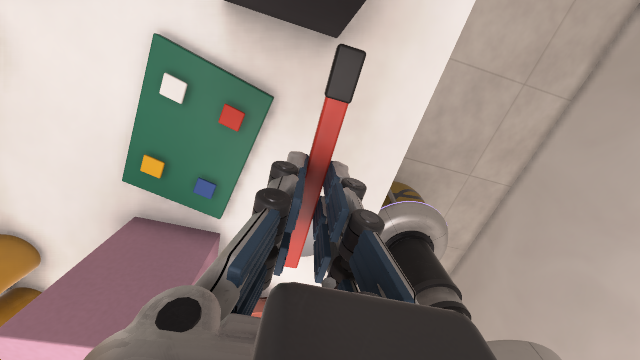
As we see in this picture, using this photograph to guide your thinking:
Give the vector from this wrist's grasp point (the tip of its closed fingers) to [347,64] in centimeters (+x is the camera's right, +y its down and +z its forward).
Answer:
(2.1, -7.5, -2.5)

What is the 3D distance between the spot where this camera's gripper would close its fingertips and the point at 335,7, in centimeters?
12.5

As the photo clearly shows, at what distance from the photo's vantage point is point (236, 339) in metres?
0.044

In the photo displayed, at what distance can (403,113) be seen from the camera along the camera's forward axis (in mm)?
305

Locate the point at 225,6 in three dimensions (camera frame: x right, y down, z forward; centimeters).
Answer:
(-10.2, -18.7, 25.1)

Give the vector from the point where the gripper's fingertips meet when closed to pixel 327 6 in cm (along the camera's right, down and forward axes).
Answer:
(1.1, -12.7, 0.4)

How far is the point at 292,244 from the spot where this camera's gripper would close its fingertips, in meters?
0.047

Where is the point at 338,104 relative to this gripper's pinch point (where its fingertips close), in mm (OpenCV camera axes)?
(17, -57, -15)

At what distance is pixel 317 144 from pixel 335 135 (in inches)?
0.48

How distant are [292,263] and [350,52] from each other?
0.496ft

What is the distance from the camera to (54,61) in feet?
0.881

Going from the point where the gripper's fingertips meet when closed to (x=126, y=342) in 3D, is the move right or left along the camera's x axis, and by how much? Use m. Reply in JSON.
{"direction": "left", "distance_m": 0.025}

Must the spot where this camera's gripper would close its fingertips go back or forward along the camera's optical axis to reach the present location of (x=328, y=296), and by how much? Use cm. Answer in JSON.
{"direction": "back", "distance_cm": 11.8}

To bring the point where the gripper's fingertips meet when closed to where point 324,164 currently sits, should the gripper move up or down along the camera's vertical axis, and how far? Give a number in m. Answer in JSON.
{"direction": "up", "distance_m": 0.023}

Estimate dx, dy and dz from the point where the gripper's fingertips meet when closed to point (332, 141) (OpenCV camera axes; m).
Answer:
(0.014, -0.037, -0.006)

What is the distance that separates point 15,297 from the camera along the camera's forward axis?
394 millimetres

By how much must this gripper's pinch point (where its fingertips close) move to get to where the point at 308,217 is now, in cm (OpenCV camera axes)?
(-0.2, 1.3, 1.7)

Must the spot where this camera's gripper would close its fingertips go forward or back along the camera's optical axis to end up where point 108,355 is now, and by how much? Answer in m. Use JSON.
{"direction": "back", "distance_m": 0.113}

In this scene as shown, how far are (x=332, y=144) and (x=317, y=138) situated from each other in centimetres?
1.0

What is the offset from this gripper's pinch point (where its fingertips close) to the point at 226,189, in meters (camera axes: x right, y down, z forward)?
(-0.127, 0.000, 0.182)
